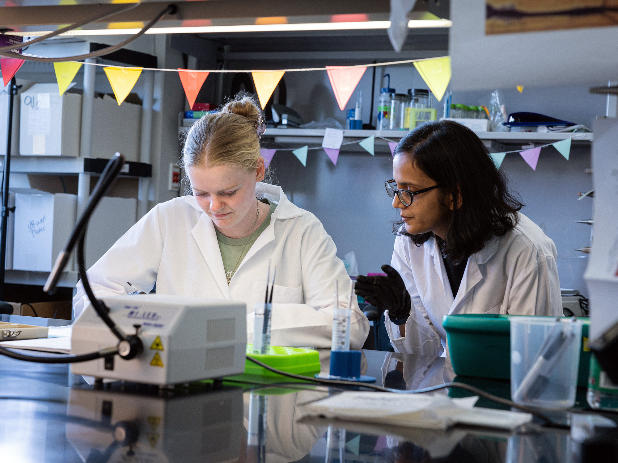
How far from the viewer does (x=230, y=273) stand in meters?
1.86

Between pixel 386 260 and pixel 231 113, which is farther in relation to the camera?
pixel 386 260

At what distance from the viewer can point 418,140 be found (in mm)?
1804

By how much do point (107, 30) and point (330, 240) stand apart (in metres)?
0.90

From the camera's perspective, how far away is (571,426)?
0.78 metres

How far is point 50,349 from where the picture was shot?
48.6 inches

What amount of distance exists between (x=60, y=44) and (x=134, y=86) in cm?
46

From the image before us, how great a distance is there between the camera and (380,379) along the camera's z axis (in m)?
1.12

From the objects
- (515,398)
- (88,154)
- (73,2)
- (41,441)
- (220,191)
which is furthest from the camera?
(88,154)

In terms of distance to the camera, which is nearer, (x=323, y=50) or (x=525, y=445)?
(x=525, y=445)

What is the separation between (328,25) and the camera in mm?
1099

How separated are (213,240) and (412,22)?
102 centimetres

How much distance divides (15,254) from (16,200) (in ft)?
0.91

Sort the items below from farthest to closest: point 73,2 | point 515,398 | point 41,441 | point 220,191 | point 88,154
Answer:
point 88,154
point 220,191
point 73,2
point 515,398
point 41,441

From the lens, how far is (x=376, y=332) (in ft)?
9.83

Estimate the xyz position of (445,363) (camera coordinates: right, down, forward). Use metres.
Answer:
(0.28, 0.27, 1.33)

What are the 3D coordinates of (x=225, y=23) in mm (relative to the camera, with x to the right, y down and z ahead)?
(-145, -362, 1120)

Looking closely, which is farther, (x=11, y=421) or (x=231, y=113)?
(x=231, y=113)

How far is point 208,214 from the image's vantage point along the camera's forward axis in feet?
5.95

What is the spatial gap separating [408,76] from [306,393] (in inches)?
118

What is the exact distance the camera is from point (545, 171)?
3.44 metres

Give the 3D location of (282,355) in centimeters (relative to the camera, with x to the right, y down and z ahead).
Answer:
(-5, 22, 115)

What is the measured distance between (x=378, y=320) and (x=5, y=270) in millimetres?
1972
